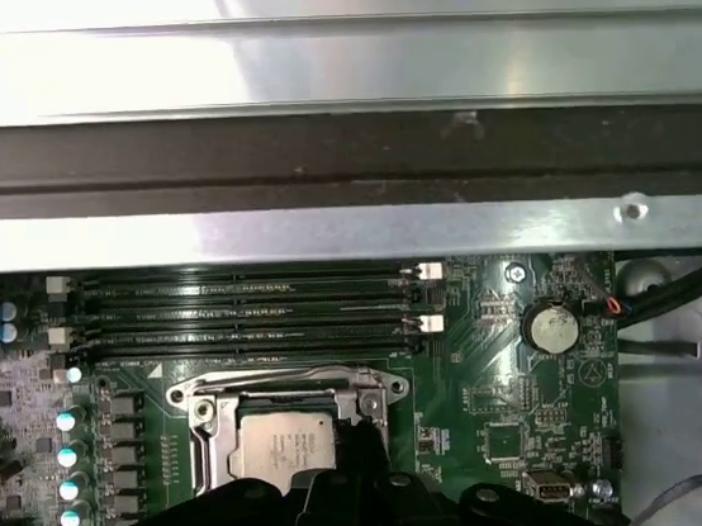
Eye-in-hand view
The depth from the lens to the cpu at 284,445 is 206 mm.
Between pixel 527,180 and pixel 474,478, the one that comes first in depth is pixel 527,180.
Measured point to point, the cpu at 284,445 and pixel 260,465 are 13 mm apart.
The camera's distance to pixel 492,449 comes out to 219 mm.
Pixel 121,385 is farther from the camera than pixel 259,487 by 100 mm.
